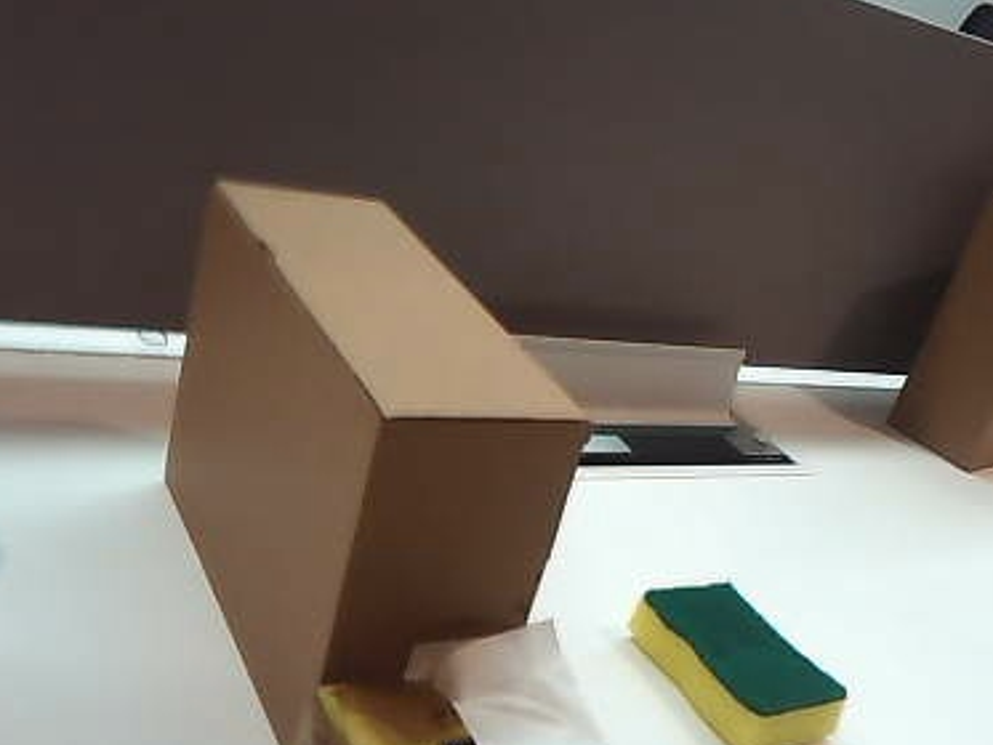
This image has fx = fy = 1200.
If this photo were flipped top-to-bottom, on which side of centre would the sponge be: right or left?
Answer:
Right.
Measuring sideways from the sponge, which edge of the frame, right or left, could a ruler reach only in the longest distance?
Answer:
Left.
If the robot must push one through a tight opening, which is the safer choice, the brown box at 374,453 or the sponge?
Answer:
The sponge.
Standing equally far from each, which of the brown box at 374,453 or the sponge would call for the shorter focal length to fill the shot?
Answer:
The brown box.
